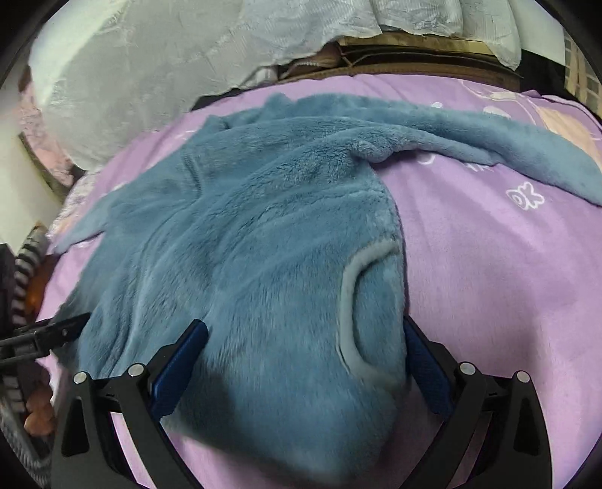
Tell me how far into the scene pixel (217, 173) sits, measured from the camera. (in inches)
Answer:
7.7 inches.
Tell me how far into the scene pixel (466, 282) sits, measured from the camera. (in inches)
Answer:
4.1 inches.
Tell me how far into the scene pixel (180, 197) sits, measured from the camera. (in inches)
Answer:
8.2 inches.
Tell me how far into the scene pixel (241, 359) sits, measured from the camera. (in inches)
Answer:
3.8 inches.
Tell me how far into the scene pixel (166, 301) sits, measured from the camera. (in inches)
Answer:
4.7 inches.
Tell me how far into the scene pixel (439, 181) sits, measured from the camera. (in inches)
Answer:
5.8 inches.
